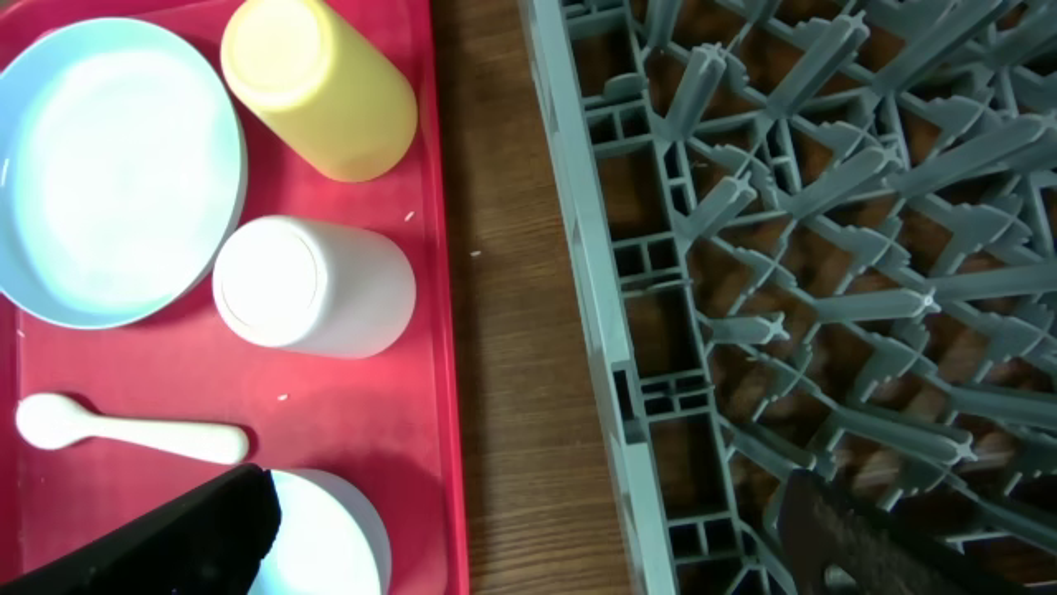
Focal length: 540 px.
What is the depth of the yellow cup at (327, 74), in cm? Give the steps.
Physical span ≈ 5.8 cm
Edge pixels: (276, 131), (362, 37)
Span in the image = √((362 - 276)² + (131 - 37)²) = 127 px
Depth = focal length × physical span / span in the image = 540 × 5.8 / 127 = 24.7 cm
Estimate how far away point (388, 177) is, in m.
0.31
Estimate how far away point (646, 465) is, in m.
0.19
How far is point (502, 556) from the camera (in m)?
0.29
